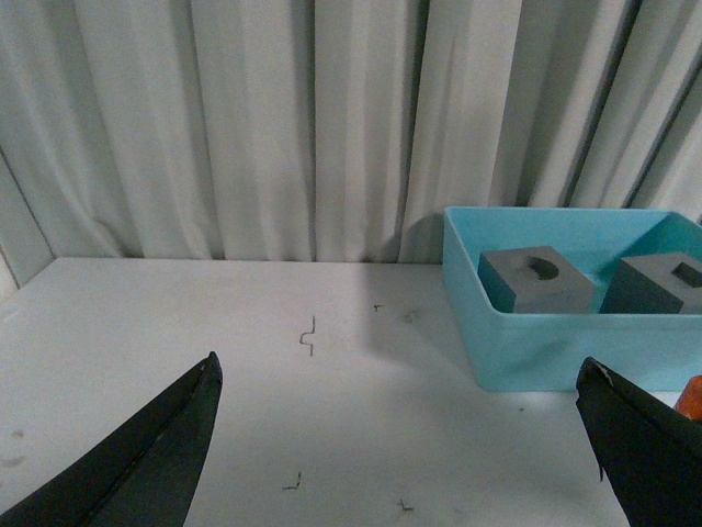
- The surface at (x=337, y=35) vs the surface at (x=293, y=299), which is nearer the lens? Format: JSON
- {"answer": "surface at (x=337, y=35)"}
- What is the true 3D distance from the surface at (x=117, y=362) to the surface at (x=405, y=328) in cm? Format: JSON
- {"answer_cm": 32.4}
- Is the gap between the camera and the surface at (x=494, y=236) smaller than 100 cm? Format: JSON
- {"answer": true}
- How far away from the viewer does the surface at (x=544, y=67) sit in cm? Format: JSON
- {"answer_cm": 50.6}
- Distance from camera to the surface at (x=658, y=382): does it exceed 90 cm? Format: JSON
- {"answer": false}
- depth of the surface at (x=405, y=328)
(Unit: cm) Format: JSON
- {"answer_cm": 52.5}
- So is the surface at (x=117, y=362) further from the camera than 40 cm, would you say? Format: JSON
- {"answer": true}
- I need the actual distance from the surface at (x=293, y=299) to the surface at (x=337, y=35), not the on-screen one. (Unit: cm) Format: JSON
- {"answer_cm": 31.4}
